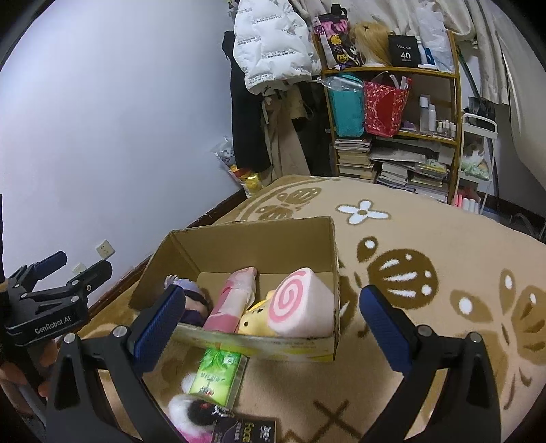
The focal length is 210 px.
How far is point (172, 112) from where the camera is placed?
3.044ft

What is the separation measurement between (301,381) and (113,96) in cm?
125.5

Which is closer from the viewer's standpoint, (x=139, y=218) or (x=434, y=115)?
(x=434, y=115)

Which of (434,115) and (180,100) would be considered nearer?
(434,115)

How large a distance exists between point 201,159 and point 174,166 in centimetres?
17.7

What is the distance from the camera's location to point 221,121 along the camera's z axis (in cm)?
114.7

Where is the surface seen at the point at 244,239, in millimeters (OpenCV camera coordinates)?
(-38, 19, 286)

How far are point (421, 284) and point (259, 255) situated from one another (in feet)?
0.819

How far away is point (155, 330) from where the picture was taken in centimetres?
7.0

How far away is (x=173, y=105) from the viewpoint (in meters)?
0.913

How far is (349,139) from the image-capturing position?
0.969 meters

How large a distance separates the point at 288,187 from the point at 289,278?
0.407 m

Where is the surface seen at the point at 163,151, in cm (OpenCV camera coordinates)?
(-58.3, -40.2, 97.3)

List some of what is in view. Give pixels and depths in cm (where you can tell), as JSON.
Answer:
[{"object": "pink soft pack", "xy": [232, 300], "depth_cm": 26.2}, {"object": "cardboard box", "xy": [253, 225], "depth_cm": 26.7}, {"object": "white fuzzy plush", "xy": [191, 412]}, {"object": "yellow plush bear", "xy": [256, 317], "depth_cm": 22.8}, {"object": "purple-haired plush doll", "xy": [191, 290], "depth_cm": 27.4}, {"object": "pink swirl roll cushion", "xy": [297, 307], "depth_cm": 17.7}]

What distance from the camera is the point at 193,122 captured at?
103.0cm

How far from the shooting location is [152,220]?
1041mm

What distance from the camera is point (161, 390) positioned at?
0.649 feet

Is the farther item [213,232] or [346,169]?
[346,169]
